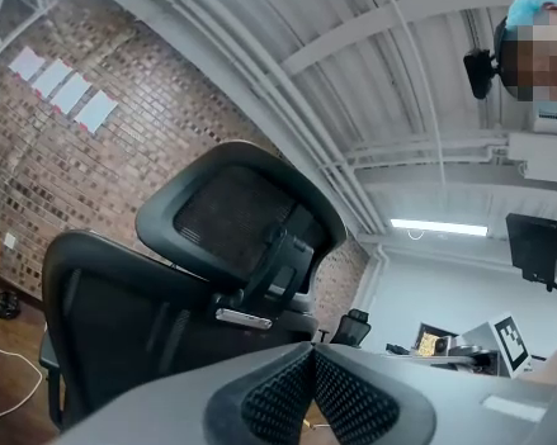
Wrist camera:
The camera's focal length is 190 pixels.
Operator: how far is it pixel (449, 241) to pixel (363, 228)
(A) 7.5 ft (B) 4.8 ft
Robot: B
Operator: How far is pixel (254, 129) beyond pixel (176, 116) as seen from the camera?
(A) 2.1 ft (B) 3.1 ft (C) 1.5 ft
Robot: C
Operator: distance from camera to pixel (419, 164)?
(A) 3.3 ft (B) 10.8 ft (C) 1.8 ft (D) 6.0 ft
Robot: D
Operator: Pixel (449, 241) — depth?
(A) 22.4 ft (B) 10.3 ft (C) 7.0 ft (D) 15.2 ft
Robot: C
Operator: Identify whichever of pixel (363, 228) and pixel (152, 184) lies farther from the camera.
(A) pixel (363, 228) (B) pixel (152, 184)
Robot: A
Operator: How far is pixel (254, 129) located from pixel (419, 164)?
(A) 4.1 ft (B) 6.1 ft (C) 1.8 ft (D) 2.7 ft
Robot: B
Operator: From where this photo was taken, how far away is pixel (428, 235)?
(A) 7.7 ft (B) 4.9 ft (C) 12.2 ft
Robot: A
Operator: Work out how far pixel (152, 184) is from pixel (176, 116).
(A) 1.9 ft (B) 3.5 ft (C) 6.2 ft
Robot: A
